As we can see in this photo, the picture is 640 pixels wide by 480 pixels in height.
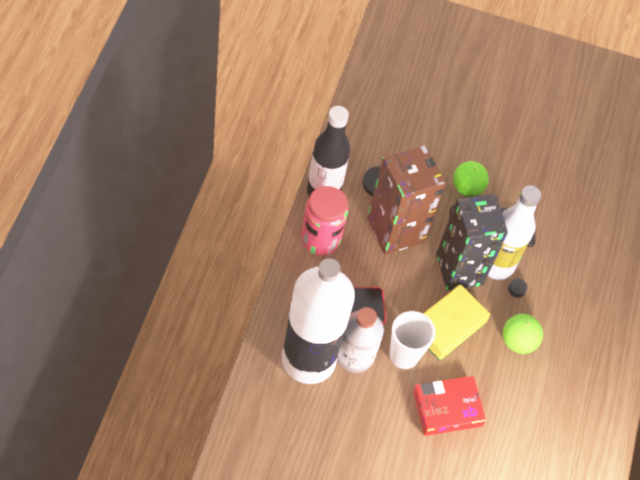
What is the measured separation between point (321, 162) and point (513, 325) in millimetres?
410

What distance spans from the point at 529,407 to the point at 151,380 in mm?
1114

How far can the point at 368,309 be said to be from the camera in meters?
1.863

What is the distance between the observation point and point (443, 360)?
78.47 inches

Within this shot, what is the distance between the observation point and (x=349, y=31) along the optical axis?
11.068 feet

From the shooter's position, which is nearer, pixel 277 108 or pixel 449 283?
pixel 449 283

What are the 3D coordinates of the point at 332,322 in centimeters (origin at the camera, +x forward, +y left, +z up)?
(175.7, -1.8, -11.9)

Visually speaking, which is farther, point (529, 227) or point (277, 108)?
point (277, 108)

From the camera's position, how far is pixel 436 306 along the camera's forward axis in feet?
6.558

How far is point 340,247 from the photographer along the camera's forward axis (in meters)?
2.077

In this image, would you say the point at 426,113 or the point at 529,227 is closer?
the point at 529,227

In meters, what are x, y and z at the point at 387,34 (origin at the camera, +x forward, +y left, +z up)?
(2.315, -0.128, 0.390)

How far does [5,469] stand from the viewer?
204.7 cm

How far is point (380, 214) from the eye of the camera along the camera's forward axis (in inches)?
80.18

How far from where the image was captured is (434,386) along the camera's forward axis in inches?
76.30

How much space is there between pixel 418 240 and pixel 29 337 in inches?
26.11

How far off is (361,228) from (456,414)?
37.4cm
